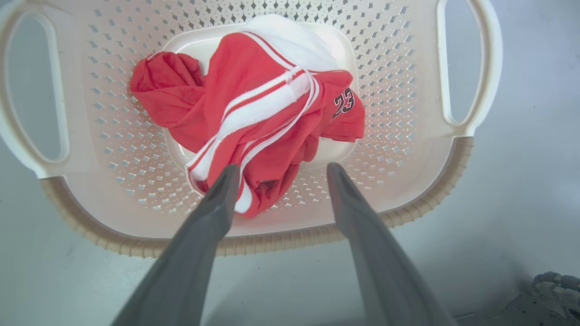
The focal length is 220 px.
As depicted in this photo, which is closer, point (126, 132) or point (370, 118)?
point (126, 132)

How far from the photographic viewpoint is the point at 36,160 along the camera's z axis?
0.13 metres

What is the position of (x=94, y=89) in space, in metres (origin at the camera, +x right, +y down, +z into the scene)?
(-0.162, -0.057, 0.182)

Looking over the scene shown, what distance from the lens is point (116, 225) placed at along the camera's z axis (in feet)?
0.50

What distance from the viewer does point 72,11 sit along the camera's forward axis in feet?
0.52

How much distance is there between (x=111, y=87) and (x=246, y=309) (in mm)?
335

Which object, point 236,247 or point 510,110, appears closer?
point 236,247

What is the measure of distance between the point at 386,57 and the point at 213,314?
421 millimetres

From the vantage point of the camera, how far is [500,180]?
352mm

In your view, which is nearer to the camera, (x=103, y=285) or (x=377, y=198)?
(x=377, y=198)

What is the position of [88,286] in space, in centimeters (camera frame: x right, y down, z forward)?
(-29.8, 19.4, 32.1)

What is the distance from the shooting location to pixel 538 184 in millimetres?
355

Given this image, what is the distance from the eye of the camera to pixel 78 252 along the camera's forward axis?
1.039 feet

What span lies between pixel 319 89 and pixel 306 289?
0.29 m

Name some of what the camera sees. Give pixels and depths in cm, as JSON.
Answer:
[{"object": "basket", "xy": [408, 90], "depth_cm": 22.6}, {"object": "clothes", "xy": [253, 112], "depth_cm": 18.7}]

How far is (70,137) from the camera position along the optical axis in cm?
15.6

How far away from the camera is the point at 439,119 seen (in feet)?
0.62

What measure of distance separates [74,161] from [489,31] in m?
0.30
